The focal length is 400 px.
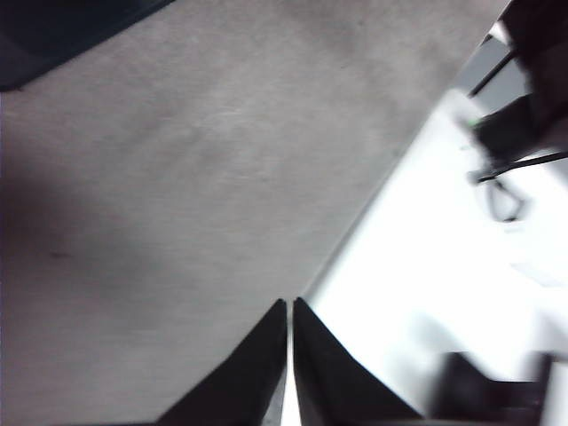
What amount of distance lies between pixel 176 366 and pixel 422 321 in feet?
0.705

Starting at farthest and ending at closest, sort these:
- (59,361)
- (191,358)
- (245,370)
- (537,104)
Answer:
(537,104) > (191,358) > (59,361) > (245,370)

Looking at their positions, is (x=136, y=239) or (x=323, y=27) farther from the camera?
(x=323, y=27)

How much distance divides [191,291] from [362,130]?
231 millimetres

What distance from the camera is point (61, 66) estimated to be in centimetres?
30.1

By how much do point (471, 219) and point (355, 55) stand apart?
8.45 inches

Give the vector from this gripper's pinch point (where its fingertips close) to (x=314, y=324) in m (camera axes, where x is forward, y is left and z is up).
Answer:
(-0.021, -0.005, 0.002)

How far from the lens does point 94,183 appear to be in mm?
286

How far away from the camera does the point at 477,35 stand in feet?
1.782

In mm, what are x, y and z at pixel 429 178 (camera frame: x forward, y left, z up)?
(423, -146, 36)

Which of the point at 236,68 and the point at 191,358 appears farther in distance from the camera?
the point at 236,68

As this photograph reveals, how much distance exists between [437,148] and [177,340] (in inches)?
13.02

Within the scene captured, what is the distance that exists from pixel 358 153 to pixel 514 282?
8.52 inches

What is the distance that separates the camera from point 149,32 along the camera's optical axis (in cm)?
34.0

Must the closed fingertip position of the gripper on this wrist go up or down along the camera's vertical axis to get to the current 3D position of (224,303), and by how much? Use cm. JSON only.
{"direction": "down", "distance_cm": 3.7}

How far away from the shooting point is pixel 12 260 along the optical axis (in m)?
0.252

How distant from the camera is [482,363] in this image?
377 mm

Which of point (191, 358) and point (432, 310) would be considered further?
point (432, 310)

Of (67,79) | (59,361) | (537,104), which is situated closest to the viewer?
(59,361)

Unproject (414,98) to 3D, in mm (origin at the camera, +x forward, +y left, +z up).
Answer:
(451, -137, 128)

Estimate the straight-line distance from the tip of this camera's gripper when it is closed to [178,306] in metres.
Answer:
0.183

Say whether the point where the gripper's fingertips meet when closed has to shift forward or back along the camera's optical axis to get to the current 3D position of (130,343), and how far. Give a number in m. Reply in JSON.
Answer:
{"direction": "forward", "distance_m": 0.142}

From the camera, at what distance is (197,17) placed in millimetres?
365

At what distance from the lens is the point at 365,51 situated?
0.443 metres

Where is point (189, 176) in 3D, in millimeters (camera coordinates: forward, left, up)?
(316, 79, 29)

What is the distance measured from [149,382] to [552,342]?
0.397 metres

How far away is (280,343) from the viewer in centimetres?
9.7
